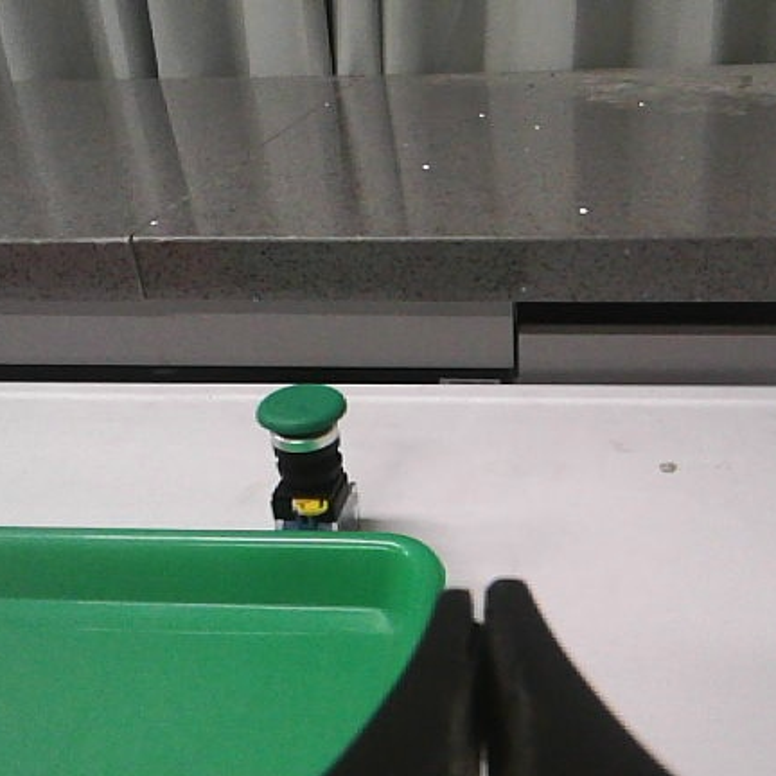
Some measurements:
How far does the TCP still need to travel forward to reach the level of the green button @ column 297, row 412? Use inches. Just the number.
10.0

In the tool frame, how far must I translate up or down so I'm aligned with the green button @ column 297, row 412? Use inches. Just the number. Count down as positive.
2.4

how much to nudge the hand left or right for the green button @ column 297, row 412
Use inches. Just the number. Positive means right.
-3.2

